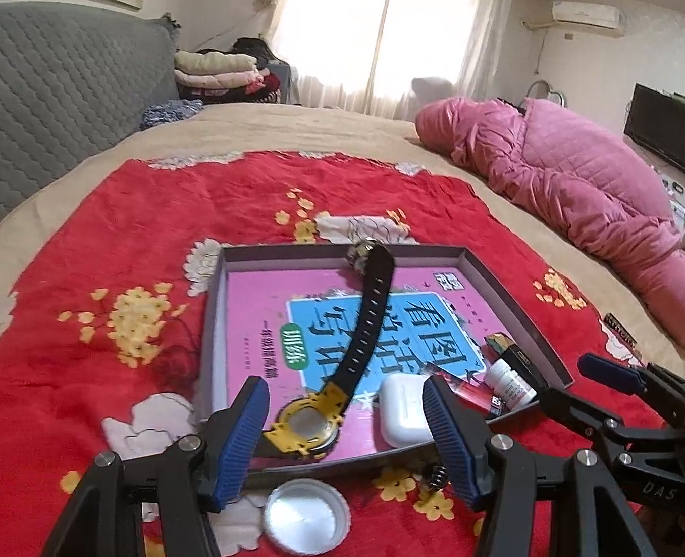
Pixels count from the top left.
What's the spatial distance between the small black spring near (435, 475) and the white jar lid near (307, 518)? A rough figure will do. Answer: 3 in
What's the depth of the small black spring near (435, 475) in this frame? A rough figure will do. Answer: 7 in
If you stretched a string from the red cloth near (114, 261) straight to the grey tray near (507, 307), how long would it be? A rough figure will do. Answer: 18 in
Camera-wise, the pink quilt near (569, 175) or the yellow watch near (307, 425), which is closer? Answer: the yellow watch
